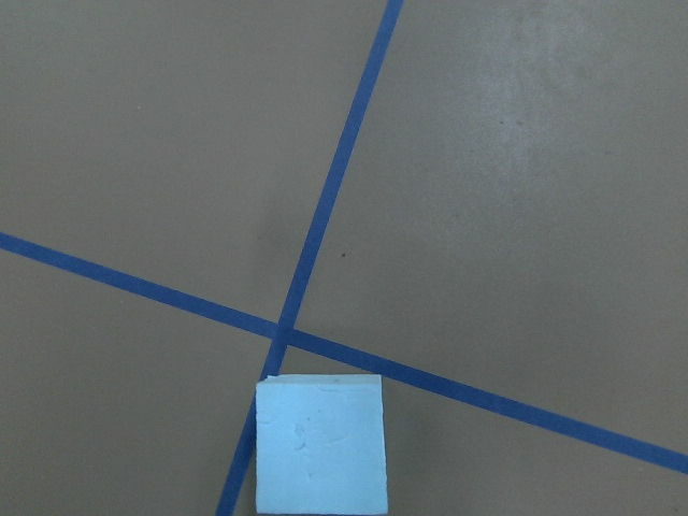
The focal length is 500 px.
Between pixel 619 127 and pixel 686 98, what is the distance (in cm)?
4.5

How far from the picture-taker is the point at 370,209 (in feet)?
1.016

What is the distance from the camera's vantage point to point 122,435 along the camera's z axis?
0.981ft

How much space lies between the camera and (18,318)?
316 millimetres

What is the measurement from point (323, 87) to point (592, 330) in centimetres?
22.3

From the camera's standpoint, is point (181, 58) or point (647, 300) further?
point (181, 58)

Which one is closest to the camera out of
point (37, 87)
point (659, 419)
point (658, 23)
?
point (659, 419)

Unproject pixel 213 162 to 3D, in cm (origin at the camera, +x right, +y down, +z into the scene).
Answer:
(-8.5, -6.1, 32.2)

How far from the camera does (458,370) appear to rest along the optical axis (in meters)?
0.291

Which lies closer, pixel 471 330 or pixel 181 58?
pixel 471 330

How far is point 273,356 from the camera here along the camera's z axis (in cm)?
30.0

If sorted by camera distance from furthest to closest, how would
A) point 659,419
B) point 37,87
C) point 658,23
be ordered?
point 37,87 > point 658,23 > point 659,419

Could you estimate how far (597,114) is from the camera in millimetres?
307

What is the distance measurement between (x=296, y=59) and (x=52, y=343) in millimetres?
240

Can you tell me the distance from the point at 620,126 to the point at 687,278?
9.9 centimetres

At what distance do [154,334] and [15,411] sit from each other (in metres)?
0.099

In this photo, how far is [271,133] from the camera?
32.2 cm

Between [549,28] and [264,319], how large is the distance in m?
0.259

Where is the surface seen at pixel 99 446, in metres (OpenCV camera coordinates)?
(-0.148, 0.115, 0.299)

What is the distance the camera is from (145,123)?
33.0 cm

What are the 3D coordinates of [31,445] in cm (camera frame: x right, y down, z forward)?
(-19.2, 11.6, 30.3)

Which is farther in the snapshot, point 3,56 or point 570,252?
point 3,56

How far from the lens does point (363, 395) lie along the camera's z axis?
0.235m
